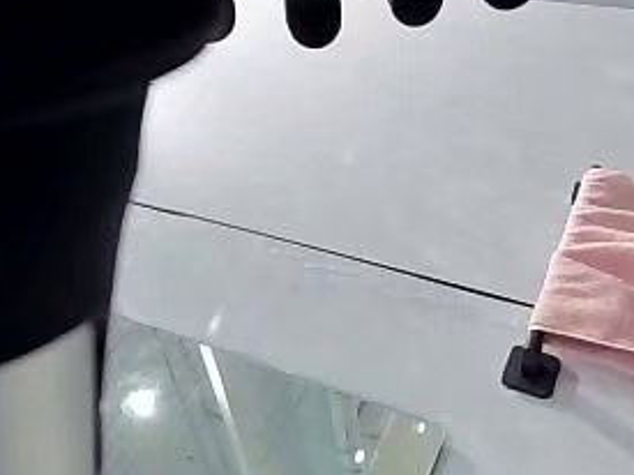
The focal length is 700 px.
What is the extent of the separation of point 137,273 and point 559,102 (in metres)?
0.821

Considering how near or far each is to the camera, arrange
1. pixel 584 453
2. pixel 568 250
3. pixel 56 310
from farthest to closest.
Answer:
1. pixel 568 250
2. pixel 584 453
3. pixel 56 310

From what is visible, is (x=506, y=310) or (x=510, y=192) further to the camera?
(x=510, y=192)

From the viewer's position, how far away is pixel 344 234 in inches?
43.52

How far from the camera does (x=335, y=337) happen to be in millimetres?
962

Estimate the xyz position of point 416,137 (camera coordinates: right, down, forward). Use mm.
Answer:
(184, -187, 1267)

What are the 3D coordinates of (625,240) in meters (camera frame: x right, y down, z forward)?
(0.412, 0.004, 0.916)

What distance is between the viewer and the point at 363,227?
1.114 metres

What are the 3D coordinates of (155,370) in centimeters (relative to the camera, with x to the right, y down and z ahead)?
(-22.5, 18.3, 100.4)

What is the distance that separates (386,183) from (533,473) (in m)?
0.551

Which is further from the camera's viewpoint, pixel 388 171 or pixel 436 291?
pixel 388 171

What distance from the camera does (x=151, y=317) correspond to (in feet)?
3.473

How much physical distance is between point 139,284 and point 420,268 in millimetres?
442

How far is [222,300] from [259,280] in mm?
63

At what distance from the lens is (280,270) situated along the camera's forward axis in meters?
1.076

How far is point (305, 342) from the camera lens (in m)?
0.969

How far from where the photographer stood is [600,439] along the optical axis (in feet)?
2.600

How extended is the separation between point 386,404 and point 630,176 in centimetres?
49.6

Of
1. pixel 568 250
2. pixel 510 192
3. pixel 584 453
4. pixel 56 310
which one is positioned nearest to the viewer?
pixel 56 310

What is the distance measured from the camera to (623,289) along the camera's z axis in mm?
863

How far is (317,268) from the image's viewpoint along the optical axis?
1065 millimetres
